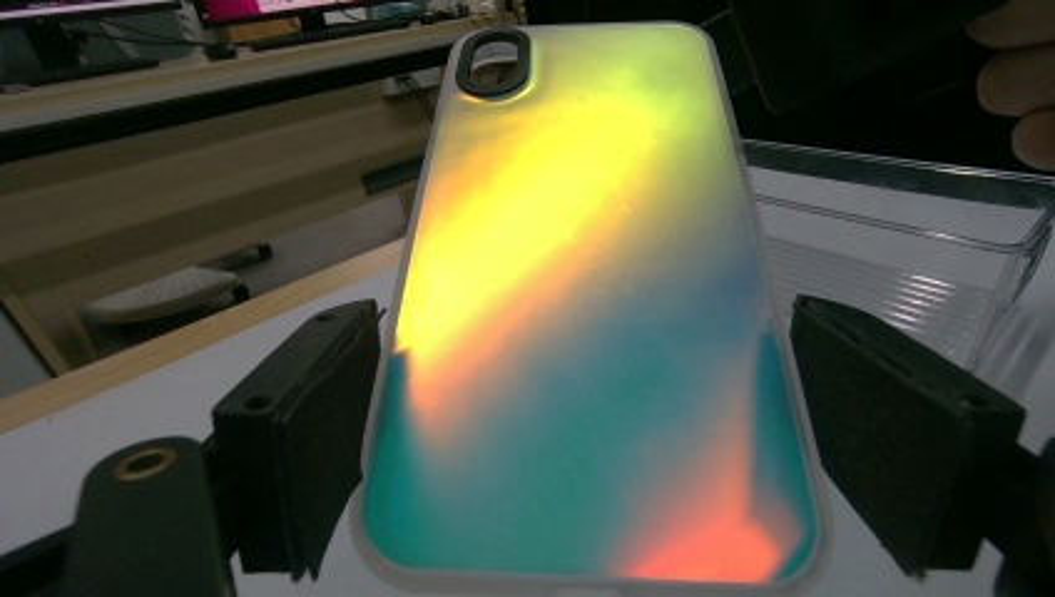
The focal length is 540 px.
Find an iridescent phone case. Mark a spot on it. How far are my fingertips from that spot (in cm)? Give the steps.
Where the fingertips would meet: at (574, 334), depth ≈ 11.4 cm
Iridescent phone case: at (590, 453), depth ≈ 7.7 cm
Ahead = object depth - fingertip depth = 7.7 - 11.4 = -3.7 cm
Right of the fingertips ≈ -0.1 cm
Down from the fingertips ≈ 1.5 cm
Distance = sqrt(ahead^2 + right^2 + down^2) = sqrt((-3.7)^2 + (-0.1)^2 + 1.5^2) = 4.0 cm
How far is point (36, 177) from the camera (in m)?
1.071
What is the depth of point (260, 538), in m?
0.065
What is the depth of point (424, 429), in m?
0.080
